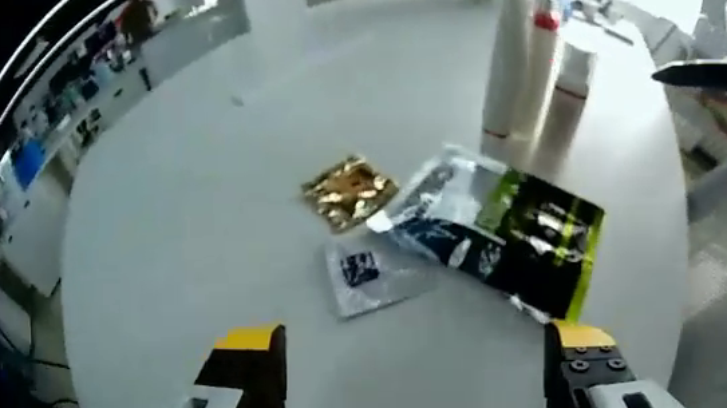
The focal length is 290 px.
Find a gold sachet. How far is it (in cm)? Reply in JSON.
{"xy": [346, 190], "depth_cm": 22.9}
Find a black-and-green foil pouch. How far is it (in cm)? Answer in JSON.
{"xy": [518, 236], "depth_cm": 18.8}
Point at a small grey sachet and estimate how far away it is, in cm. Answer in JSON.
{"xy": [371, 274], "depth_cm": 18.1}
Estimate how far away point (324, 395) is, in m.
0.133
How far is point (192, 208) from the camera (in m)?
0.230
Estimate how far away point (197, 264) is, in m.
0.190
